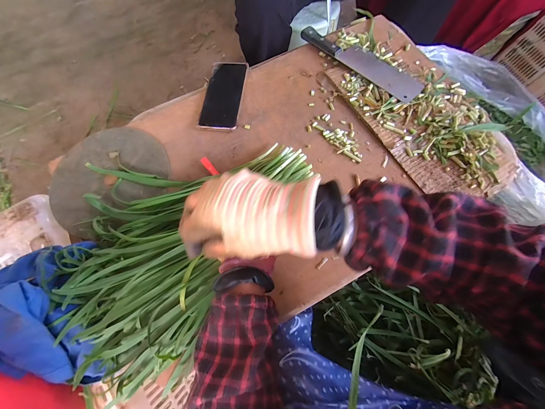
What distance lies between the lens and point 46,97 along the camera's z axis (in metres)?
0.942

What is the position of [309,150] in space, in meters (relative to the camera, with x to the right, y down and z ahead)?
(0.068, -0.100, 0.422)

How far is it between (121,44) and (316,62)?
997 mm

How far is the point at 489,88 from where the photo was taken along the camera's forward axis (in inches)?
25.42

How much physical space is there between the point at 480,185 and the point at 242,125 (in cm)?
43.3

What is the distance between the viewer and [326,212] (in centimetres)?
18.4

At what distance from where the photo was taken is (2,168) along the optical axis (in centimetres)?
85.2

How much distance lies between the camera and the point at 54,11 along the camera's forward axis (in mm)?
1054

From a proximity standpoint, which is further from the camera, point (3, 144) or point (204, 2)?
point (204, 2)

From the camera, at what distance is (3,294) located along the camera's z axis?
269mm

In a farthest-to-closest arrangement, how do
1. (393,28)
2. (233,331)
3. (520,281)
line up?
(393,28)
(233,331)
(520,281)

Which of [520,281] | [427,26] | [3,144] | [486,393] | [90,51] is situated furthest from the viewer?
[90,51]

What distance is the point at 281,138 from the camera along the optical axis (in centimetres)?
42.6

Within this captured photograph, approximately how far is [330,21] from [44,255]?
35.66 inches

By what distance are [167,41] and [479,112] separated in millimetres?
1169

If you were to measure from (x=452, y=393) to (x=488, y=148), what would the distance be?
406 millimetres

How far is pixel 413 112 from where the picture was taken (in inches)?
16.86

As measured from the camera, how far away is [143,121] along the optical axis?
449 millimetres

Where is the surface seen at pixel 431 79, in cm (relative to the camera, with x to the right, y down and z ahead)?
(31.5, -24.6, 45.1)

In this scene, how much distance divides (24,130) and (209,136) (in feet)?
3.207

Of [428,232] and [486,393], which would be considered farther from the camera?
[486,393]

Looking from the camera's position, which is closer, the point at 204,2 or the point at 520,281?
the point at 520,281

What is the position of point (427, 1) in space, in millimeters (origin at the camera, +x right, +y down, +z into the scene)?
(424, -555, 625)
